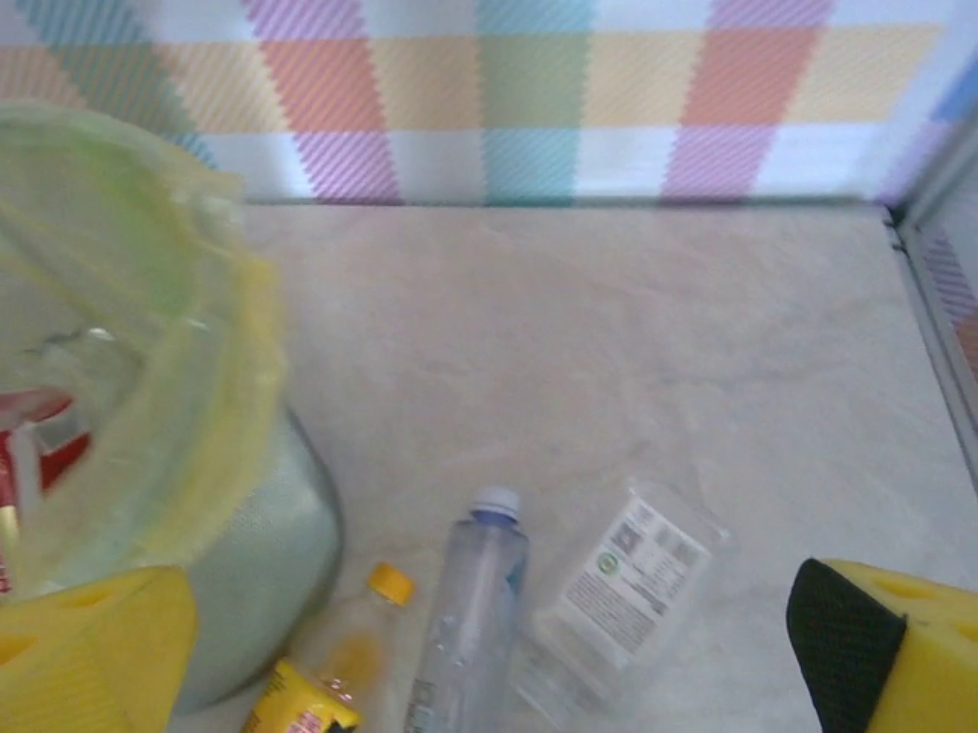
Sideways and up-down adjustment to point the claw at the labelled bottle near x=460, y=683 in meters? Just the number. Use signs: + is right and down.
=> (-0.015, 0.246)
Robot self-check: advance 0.3 m in gripper direction; still short of the labelled bottle near x=460, y=683?
=> Nope
